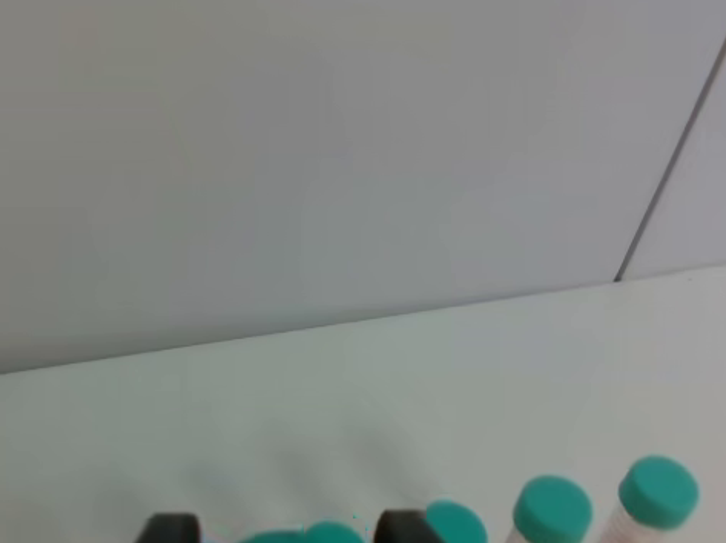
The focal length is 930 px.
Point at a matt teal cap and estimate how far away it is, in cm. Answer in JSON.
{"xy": [659, 491], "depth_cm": 25.4}
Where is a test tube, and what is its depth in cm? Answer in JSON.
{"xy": [553, 511], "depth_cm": 24.6}
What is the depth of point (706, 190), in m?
0.441
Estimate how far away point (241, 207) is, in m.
0.358
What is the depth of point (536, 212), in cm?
41.4
